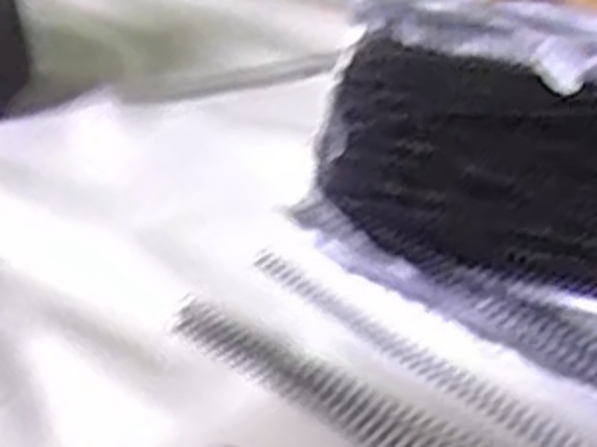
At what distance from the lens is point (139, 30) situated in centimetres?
88.8

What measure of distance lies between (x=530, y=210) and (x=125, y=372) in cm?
22.6

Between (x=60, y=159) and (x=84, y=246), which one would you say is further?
(x=60, y=159)

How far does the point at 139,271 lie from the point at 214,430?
129 mm

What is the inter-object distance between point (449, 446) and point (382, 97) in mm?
216

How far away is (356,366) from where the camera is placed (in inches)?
23.67

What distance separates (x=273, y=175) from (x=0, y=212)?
17.0 centimetres

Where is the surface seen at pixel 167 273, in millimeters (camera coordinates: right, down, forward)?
(-74, 28, 650)

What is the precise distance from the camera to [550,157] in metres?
0.605

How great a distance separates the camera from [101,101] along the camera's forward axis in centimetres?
80.8

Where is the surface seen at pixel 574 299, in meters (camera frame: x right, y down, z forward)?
(0.145, 0.040, 0.608)

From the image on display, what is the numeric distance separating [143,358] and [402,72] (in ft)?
0.726

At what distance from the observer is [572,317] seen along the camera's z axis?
1.985 feet

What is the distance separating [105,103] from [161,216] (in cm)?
14.9

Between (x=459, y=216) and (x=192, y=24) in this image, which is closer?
(x=459, y=216)

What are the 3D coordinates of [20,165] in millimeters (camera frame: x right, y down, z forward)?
(-180, -38, 756)

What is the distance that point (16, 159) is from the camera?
76.1 centimetres

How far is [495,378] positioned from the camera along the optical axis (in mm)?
567

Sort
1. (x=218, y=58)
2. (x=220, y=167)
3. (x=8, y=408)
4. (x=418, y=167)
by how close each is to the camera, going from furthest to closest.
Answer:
(x=218, y=58) > (x=220, y=167) > (x=418, y=167) > (x=8, y=408)

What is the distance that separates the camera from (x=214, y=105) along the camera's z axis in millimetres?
790

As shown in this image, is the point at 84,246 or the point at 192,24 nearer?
the point at 84,246

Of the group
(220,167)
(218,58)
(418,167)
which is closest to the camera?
(418,167)

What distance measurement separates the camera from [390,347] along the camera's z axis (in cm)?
60.4
